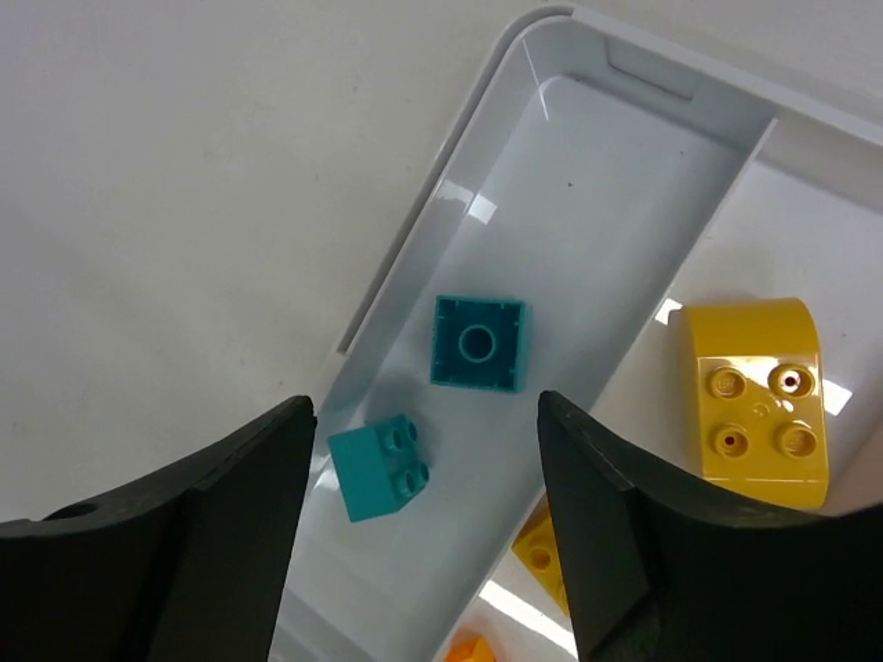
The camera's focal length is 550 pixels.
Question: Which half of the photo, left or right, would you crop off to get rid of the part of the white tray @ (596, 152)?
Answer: right

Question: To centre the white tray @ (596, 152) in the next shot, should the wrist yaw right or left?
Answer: right

